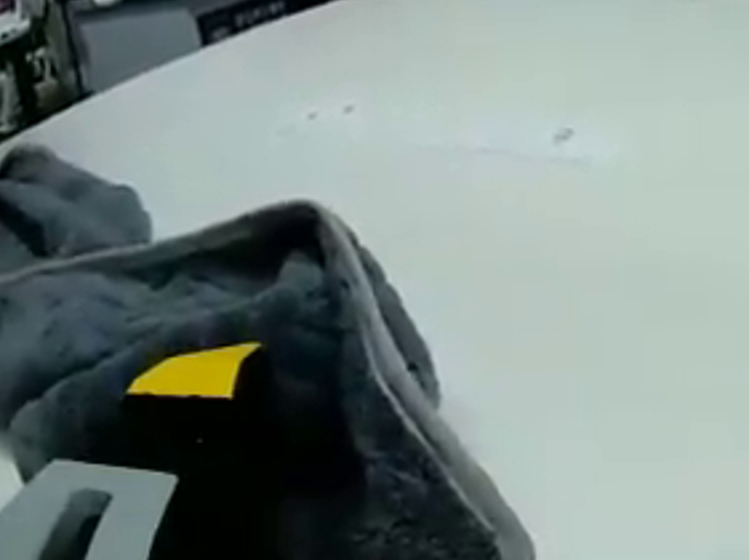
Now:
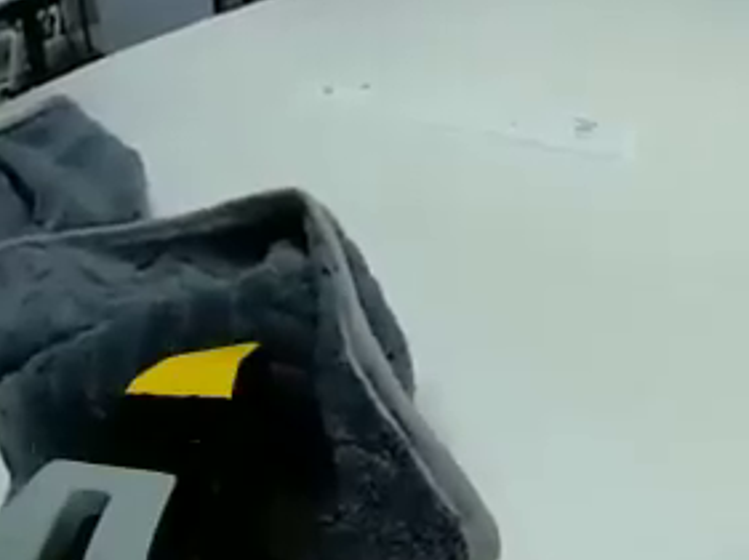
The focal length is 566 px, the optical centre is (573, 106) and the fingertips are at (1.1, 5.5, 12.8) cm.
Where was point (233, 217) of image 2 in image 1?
[246, 230]
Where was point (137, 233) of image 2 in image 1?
[151, 253]
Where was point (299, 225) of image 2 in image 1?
[314, 236]
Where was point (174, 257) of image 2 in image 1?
[189, 276]
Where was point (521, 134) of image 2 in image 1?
[511, 147]
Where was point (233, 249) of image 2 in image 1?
[248, 265]
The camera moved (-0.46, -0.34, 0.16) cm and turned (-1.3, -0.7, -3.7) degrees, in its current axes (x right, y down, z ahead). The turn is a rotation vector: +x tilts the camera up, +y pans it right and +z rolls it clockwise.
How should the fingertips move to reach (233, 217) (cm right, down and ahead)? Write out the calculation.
In image 1: (246, 230)
Lens distortion: too large to triangulate
Depth ≈ 18.0 cm
Right of the camera ≈ -12.7 cm
Down from the camera ≈ 4.1 cm
Offset = (right, down, depth) − fingertips = (-12.7, 4.1, 18.0) − (1.1, 5.5, 12.8) = (-13.8, -1.4, 5.2) cm
Between the fingers? no
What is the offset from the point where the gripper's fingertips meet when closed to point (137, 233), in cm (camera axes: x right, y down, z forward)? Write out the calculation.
In image 1: (151, 253)
Lens distortion: too large to triangulate
Depth ≈ 17.5 cm
Right of the camera ≈ -17.8 cm
Down from the camera ≈ 5.2 cm
Offset = (right, down, depth) − fingertips = (-17.8, 5.2, 17.5) − (1.1, 5.5, 12.8) = (-18.9, -0.3, 4.7) cm
Between the fingers? no
